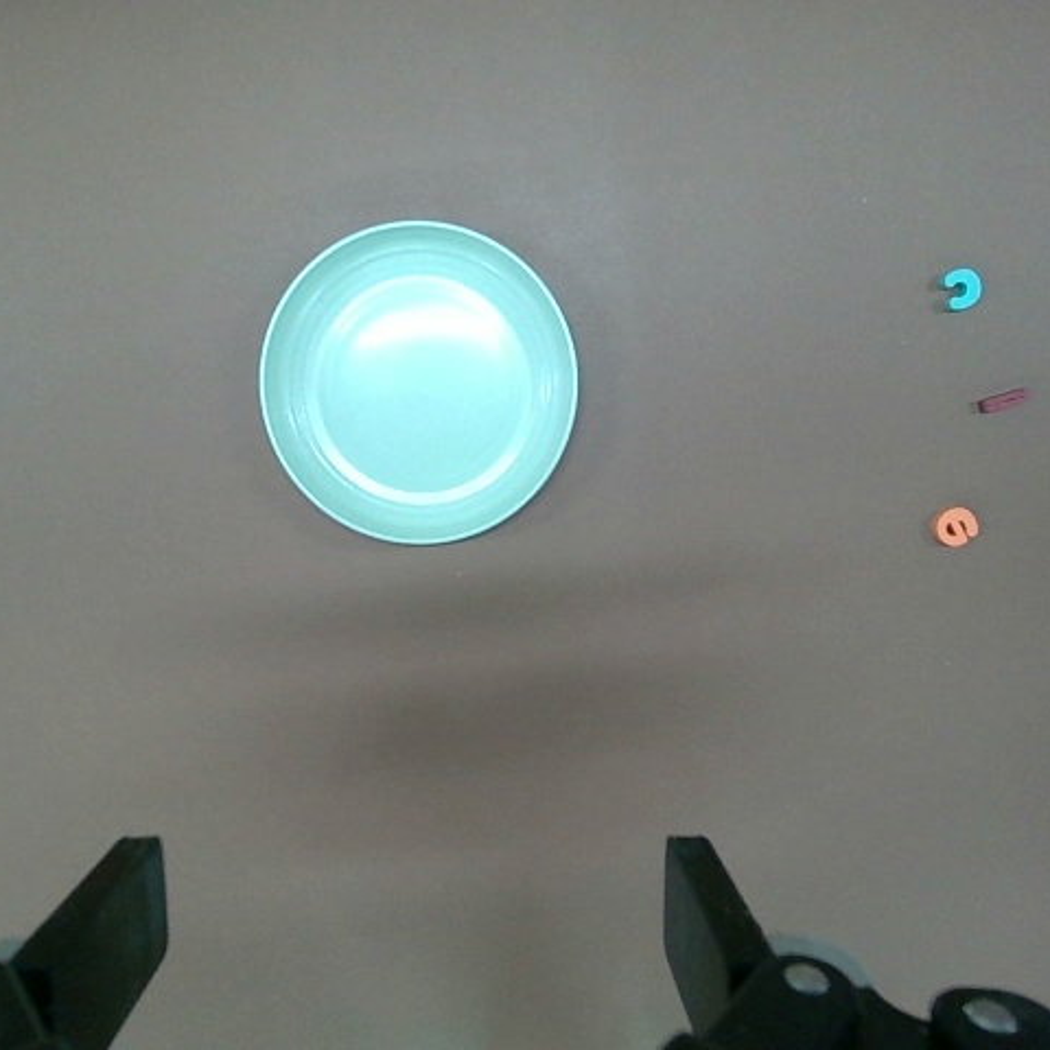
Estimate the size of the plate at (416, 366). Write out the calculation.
Physical size ~ 19.6 cm
Edge pixels: (418, 222), (418, 543)
Size in the image = 543 - 222 = 321 px
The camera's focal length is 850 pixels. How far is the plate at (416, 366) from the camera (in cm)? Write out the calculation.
Depth = focal length * physical size / size in the image = 850 * 19.6 / 321 = 51.9 cm
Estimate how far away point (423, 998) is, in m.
0.614
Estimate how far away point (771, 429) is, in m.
0.546
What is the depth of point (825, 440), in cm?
54.7
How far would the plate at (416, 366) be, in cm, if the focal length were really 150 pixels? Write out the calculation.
Depth = focal length * physical size / size in the image = 150 * 19.6 / 321 = 9.2 cm
